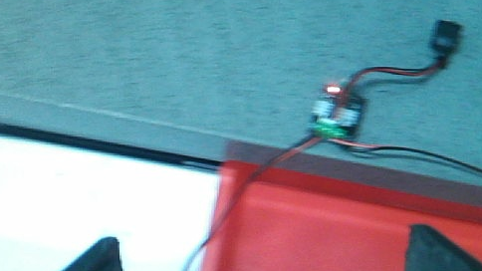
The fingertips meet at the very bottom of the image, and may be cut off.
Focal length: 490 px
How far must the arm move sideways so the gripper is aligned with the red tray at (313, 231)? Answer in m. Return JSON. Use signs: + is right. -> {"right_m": 0.042}
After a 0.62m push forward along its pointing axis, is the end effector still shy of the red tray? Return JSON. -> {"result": false}
